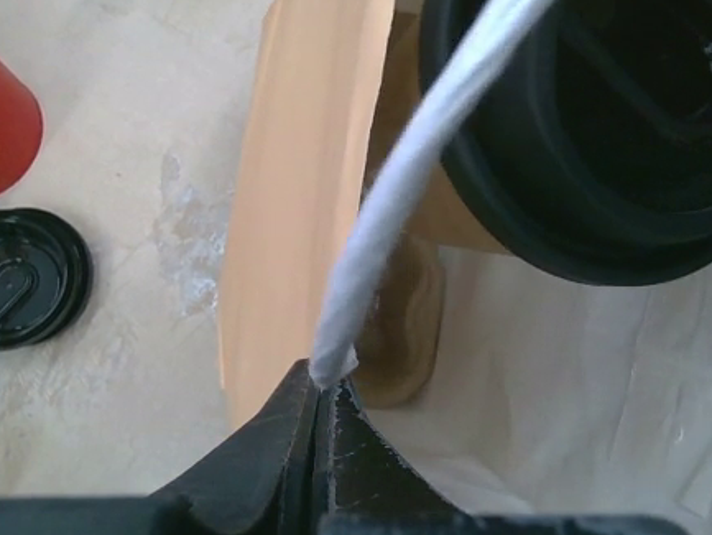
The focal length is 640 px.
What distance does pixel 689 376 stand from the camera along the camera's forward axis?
1.350 feet

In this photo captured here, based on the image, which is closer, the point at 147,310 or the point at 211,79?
the point at 147,310

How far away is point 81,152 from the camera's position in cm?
45.4

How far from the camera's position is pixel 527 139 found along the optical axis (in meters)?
0.115

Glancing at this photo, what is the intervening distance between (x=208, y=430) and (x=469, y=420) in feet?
0.546

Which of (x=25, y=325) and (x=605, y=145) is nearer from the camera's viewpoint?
(x=605, y=145)

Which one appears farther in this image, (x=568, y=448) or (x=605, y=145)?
(x=568, y=448)

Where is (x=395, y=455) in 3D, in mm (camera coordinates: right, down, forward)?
(6, 26, 90)

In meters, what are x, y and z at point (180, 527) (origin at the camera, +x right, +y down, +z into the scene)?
(-0.010, 0.015, 0.038)

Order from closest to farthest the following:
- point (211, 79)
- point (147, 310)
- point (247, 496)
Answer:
point (247, 496) < point (147, 310) < point (211, 79)

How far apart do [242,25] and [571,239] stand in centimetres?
41.3

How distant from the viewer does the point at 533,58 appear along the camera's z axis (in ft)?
0.361

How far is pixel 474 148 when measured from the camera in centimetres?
12.4

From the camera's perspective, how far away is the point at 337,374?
0.419ft

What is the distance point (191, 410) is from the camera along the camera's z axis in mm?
409

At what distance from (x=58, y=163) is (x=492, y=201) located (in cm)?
40.8

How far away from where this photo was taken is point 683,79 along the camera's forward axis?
0.409ft

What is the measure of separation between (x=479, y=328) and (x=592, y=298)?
0.081m

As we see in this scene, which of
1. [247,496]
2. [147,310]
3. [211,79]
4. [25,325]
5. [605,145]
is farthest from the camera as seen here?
[211,79]

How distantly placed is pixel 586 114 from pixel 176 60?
411 mm

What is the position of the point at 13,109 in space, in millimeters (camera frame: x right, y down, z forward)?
(-227, -105, 423)

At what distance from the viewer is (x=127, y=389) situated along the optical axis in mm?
413

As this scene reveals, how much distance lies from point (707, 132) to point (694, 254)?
0.080 ft
